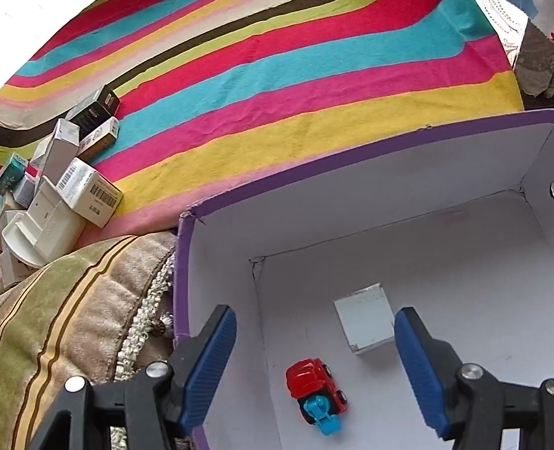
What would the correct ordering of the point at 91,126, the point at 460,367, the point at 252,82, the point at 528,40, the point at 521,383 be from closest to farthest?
the point at 460,367, the point at 521,383, the point at 252,82, the point at 91,126, the point at 528,40

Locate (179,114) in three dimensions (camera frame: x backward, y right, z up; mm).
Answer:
(-286, -101, 112)

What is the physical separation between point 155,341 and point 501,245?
285mm

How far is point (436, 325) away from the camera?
21.6 cm

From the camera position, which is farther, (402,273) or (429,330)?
(402,273)

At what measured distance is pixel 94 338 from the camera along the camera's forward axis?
13.5 cm

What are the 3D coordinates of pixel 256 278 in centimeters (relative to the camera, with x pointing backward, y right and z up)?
(-29.1, -2.1, -5.2)

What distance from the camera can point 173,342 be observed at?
0.165 m

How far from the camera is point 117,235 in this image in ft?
0.786

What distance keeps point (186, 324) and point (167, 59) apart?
0.376 meters

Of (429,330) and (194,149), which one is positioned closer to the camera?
(429,330)

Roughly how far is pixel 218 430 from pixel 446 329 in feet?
0.624

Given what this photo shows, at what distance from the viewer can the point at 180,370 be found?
7.9cm

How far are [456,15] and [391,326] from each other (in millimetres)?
282

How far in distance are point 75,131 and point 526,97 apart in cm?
115.7

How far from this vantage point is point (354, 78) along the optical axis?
0.748 feet

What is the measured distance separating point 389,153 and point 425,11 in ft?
0.625

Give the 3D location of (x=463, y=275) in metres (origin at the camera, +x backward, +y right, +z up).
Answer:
(-0.224, 0.159, -0.044)

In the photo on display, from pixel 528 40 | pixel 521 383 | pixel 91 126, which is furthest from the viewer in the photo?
pixel 528 40

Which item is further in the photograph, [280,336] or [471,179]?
[280,336]

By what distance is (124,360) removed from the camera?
13.5cm

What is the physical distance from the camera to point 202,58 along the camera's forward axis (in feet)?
1.100

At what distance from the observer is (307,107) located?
0.745ft
